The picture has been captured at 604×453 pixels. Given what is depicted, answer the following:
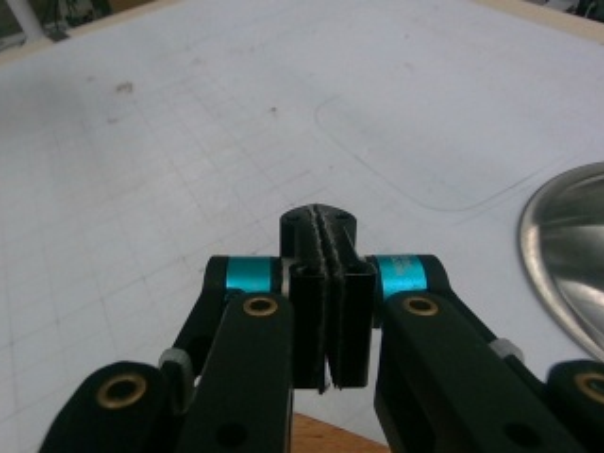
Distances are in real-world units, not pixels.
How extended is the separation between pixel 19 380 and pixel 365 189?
207 mm

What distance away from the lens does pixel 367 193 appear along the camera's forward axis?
24.8 cm

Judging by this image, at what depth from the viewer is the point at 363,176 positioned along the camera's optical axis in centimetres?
25.8

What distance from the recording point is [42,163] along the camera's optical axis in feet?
0.999

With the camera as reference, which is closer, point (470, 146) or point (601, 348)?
point (601, 348)

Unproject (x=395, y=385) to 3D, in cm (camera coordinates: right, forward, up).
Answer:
(1.5, 6.8, -2.6)

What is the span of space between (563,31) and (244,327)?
415 mm

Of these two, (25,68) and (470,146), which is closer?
(470,146)

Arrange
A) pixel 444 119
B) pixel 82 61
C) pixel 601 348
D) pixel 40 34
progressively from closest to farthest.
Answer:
pixel 601 348 < pixel 444 119 < pixel 82 61 < pixel 40 34

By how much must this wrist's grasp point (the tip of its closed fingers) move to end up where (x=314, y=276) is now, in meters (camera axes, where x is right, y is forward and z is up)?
(0.002, -0.039, -0.003)

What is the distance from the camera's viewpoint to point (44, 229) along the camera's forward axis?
0.830ft

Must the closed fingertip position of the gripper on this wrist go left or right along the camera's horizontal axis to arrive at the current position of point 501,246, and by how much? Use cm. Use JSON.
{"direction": "right", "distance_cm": 9.9}

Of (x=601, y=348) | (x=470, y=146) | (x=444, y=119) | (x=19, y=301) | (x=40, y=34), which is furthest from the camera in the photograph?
(x=40, y=34)

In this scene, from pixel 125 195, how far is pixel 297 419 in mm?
186

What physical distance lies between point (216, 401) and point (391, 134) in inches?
10.24

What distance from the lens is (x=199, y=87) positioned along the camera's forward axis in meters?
0.359

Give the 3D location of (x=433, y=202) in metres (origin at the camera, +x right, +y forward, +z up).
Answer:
(0.074, 0.238, 0.013)

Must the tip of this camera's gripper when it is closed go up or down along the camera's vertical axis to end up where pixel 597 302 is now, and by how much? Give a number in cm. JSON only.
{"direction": "down", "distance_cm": 2.6}

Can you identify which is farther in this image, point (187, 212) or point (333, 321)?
point (187, 212)

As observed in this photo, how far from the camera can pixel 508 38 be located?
0.360 m

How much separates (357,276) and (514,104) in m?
0.276

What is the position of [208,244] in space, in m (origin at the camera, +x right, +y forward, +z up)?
(-0.054, 0.232, -0.010)

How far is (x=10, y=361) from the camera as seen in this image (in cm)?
19.1

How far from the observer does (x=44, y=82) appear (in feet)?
1.328

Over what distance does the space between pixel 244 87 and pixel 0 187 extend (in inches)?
8.12

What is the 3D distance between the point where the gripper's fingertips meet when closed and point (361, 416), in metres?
0.088

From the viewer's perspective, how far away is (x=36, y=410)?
174 millimetres
